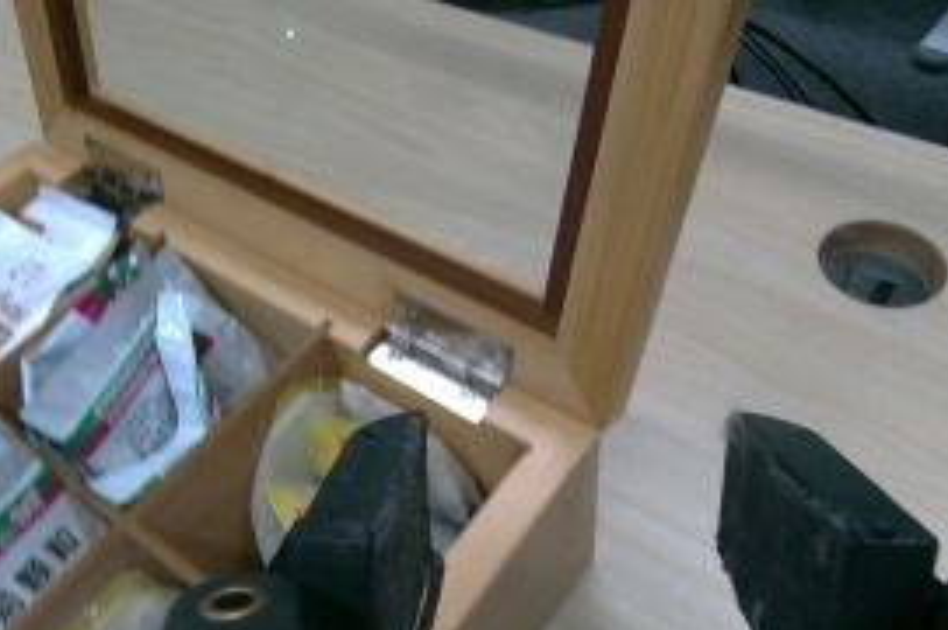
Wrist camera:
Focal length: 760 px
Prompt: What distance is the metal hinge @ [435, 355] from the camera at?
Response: 19.7 cm.

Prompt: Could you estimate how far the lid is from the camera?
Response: 36.6 cm.

